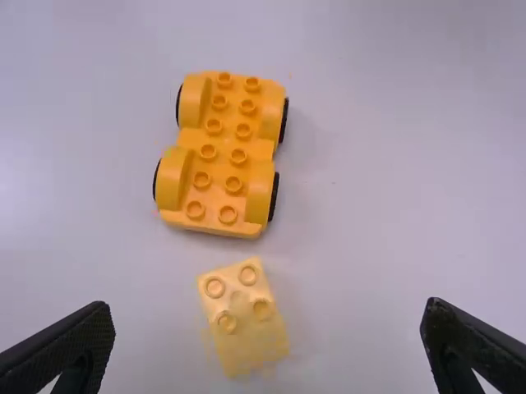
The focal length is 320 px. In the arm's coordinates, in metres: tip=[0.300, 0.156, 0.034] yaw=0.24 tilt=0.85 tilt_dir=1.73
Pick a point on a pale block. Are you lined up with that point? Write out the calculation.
Pale block: pixel (241, 317)
Where the gripper would land, going straight down: (255, 324)
Gap right in the picture ≈ -0.008 m
Gap up in the picture ≈ 0.003 m
Picture right, in the arm's axes = (cos(yaw), sin(yaw)) = (cos(0.24), sin(0.24)) = (0.971, 0.238)
Picture up, in the arm's axes = (-sin(yaw), cos(yaw)) = (-0.238, 0.971)
Move = gap right × picture right + gap up × picture up = -0.008 × (0.971, 0.238) + 0.003 × (-0.238, 0.971) = (-0.008, 0.001) m
New position = tip + move = (0.300, 0.156) + (-0.008, 0.001) = (0.292, 0.157) m
Length of the move = √((-0.008)² + 0.001²) = 0.008 m
Lined up (within 0.02 m)? 0.008 < 0.02, so yes
